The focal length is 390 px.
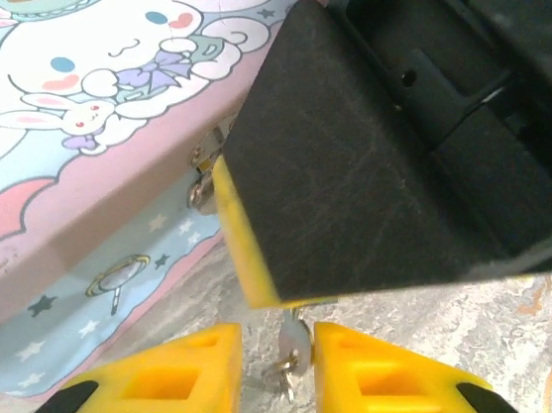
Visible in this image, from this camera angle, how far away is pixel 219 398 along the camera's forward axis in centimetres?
6.4

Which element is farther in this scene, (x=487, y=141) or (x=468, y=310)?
(x=468, y=310)

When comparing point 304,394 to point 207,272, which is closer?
point 304,394

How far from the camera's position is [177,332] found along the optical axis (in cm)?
14.2

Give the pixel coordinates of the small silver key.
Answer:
[292, 345]

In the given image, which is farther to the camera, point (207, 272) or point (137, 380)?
point (207, 272)

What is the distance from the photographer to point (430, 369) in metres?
0.069

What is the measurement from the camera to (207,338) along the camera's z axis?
0.082 meters

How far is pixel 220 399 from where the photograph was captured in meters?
0.066

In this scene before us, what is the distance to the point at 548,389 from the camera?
14.4 cm

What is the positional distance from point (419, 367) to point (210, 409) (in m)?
0.037

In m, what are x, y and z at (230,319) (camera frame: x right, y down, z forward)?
(-0.017, 0.042, 0.146)

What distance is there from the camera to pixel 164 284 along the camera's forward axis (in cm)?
14.4

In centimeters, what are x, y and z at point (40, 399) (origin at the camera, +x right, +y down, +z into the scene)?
(-7.7, 6.3, 12.5)

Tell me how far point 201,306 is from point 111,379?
83 millimetres

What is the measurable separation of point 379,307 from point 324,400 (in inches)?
3.42

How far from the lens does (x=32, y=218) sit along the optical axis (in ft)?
0.268

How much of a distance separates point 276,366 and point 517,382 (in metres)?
0.088
